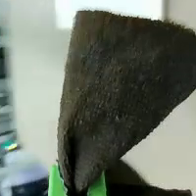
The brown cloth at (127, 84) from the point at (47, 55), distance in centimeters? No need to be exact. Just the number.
53
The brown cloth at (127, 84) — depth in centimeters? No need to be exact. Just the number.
12
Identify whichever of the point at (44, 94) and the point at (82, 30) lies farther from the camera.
point at (44, 94)
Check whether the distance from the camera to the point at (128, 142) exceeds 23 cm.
no
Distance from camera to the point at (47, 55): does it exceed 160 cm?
no
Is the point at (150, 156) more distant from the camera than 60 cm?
no
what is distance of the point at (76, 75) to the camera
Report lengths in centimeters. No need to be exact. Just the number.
13
